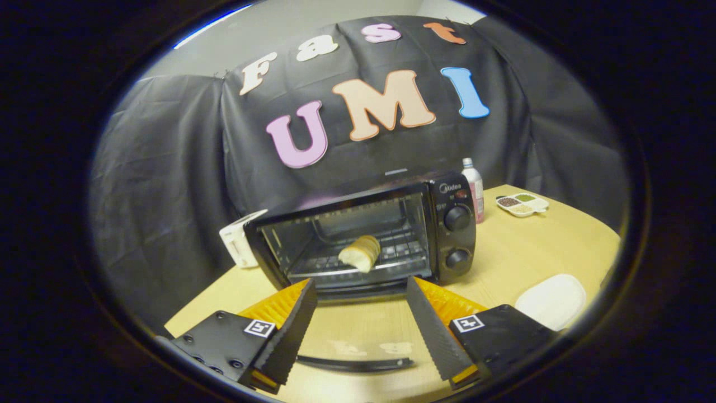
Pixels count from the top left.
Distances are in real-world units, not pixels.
Please give distance of pixel (x=356, y=131) from pixel (x=392, y=75). 32.0 centimetres
I need the actual distance from pixel (x=308, y=259) to pixel (x=345, y=126), not the on-screen one. 55.6 centimetres
Camera distance of pixel (x=345, y=126)? 63.1 centimetres
What is the distance between pixel (x=393, y=84) and pixel (x=209, y=214), measured point to point? 107.8 centimetres
